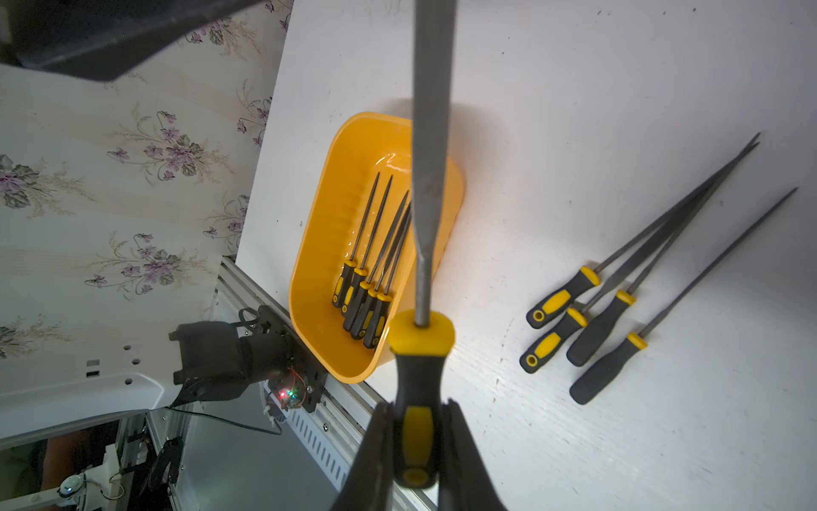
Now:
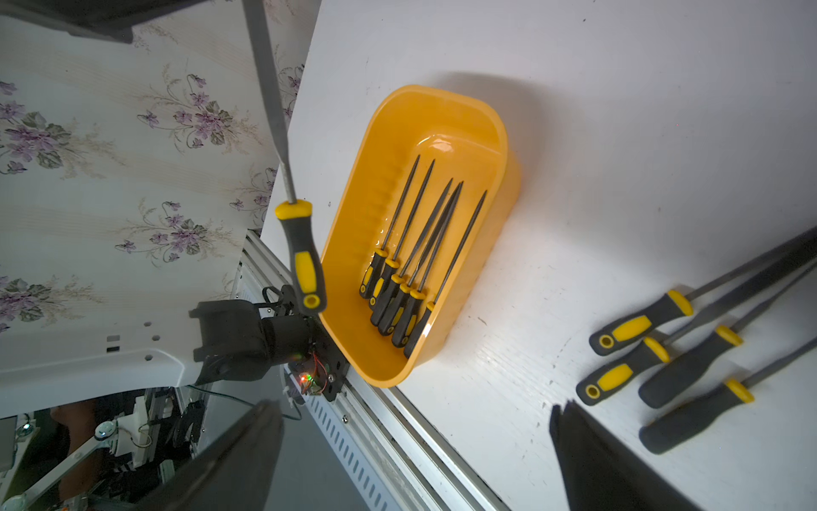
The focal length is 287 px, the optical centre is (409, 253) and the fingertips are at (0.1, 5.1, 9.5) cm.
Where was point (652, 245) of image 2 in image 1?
[567, 231]
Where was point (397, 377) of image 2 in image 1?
[365, 371]
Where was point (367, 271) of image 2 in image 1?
[338, 281]
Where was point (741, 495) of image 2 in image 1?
[648, 427]
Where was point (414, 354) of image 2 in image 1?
[379, 348]
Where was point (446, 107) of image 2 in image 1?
[399, 131]
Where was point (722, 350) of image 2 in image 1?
[622, 310]
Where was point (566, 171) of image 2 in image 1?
[500, 177]
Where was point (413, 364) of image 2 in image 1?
[379, 357]
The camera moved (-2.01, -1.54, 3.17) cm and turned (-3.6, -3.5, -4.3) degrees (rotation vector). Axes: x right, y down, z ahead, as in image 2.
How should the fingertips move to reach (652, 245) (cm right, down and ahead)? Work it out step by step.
Match in image 1: (567, 231)
Lens distortion: small
Corrected for the turn = (567, 231) rotated by (3.6, 3.5, 4.3) degrees = (594, 225)
Disparity in x = 594 − 652 = -58 px
Pixels from centre = 594 − 409 = 185 px
Depth = (focal length × move right − pixels from centre × move ahead) ÷ disparity = (287 × (-2.01) − 185 × 3.17) ÷ (-58) = (-576.87 − 586.45) ÷ (-58) = -1163.32 ÷ (-58) = 20.1 cm
Right of the camera = (x − centre x) × depth ÷ focal length = (652 − 409) × 20.1 ÷ 287 = 17.0 cm
Down from the camera = (y − centre y) × depth ÷ focal length = (245 − 253) × 20.1 ÷ 287 = -0.6 cm
Offset = (right, down, depth) − fingertips = (17.0, -0.6, 20.1) − (0.1, 5.1, 9.5) = (16.9, -5.7, 10.6) cm
Between the fingers? no
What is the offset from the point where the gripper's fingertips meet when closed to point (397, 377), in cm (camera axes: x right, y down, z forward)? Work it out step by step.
Match in image 1: (365, 371)
Lens distortion: small
Corrected for the turn = (365, 371) rotated by (3.6, 3.5, 4.3) degrees = (376, 347)
Disparity in y = 347 − 377 = -30 px
Pixels from centre = 347 − 253 = 94 px
Depth = (focal length × move down − pixels from centre × move ahead) ÷ disparity = (287 × (-1.54) − 94 × 3.17) ÷ (-30) = (-441.98 − 297.98) ÷ (-30) = -739.96 ÷ (-30) = 24.7 cm
Right of the camera ≈ -1.0 cm
Down from the camera ≈ 10.0 cm
Offset = (right, down, depth) − fingertips = (-1.0, 10.0, 24.7) − (0.1, 5.1, 9.5) = (-1.1, 4.9, 15.2) cm
Between the fingers? no
